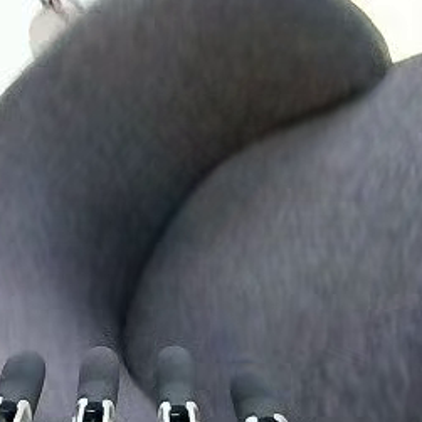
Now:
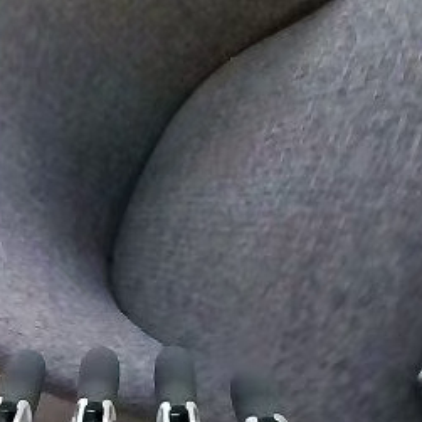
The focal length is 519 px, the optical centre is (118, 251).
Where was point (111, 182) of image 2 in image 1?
[130, 247]
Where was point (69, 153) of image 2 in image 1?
[92, 217]
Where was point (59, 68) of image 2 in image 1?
[89, 138]
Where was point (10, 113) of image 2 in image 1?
[40, 176]
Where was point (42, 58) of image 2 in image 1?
[75, 128]
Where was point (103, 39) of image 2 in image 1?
[133, 115]
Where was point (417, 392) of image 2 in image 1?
out of view
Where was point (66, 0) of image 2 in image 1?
[102, 79]
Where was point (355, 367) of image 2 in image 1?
out of view
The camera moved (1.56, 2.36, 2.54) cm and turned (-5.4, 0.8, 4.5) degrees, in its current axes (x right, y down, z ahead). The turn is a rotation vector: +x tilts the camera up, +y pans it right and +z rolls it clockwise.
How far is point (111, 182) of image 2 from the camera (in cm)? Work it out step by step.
In image 1: (130, 247)
Lens distortion: small
Corrected for the turn = (130, 247) rotated by (5.4, -0.8, -4.5) degrees = (121, 197)
Shift in y = 197 - 182 = 15 px
Pixels from centre = 197 - 251 = -54 px
Depth = (focal length * move down - pixels from centre * move ahead) / shift = (519 * 2.36 - (-54) * 2.54) / 15 = (1224.84 - (-137.16)) / 15 = 1362 / 15 = 90.8 cm
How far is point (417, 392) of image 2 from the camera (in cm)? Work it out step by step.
In image 1: out of view, so can't triangulate
Depth: about 40.9 cm
